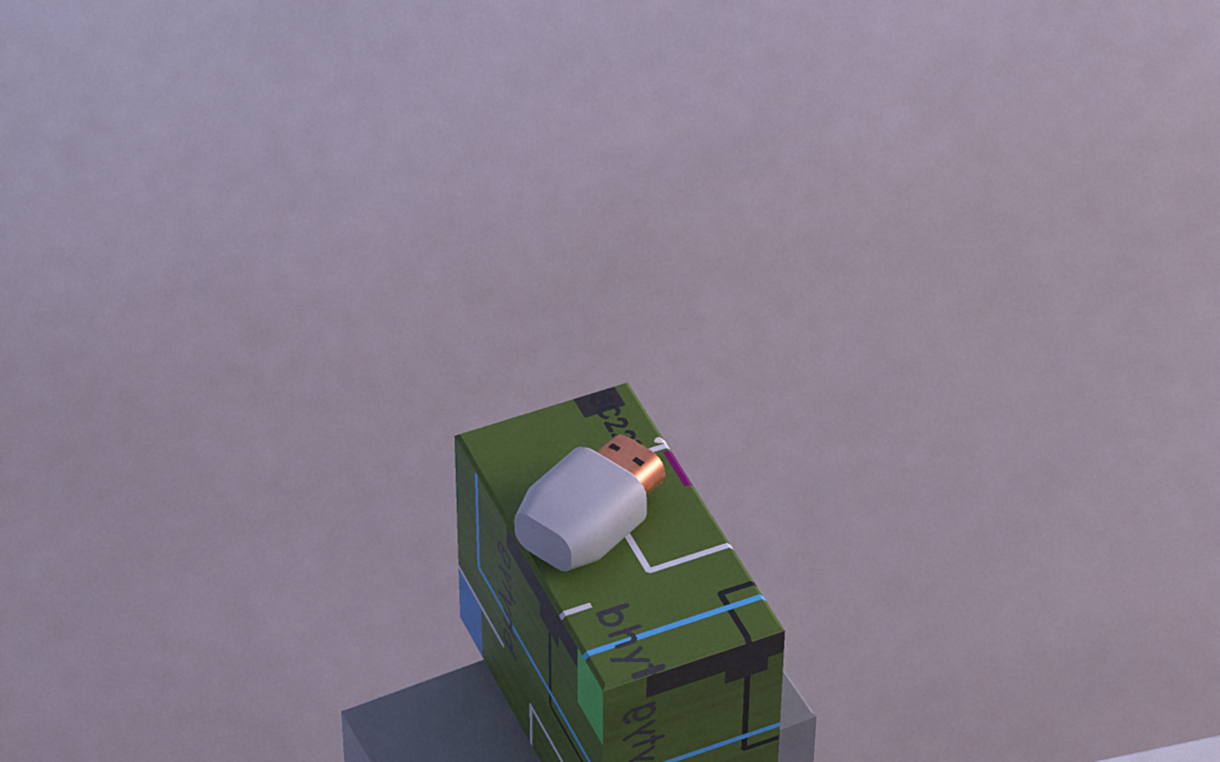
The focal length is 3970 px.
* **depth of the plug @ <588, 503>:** 27.0 inches.
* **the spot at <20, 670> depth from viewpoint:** 45.8 inches.
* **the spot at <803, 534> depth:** 47.8 inches.
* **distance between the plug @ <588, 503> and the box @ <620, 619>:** 0.8 inches.
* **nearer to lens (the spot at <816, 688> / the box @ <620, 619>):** The box @ <620, 619>.
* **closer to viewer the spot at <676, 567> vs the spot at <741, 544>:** The spot at <676, 567>.
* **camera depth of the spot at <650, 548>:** 27.4 inches.
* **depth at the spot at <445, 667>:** 47.8 inches.
